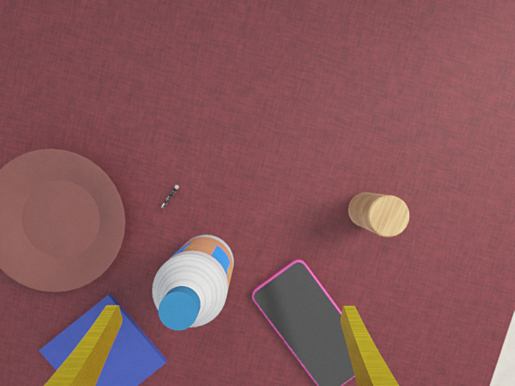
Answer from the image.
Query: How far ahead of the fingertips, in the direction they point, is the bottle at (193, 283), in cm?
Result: 10.6 cm
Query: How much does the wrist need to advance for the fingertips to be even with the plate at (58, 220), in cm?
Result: 22.6 cm
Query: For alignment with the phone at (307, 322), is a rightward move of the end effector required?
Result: yep
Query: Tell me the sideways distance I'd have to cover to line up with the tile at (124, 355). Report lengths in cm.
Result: 14.8 cm left
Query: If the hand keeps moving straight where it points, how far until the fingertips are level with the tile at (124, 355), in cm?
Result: 15.9 cm
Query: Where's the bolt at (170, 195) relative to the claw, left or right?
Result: left
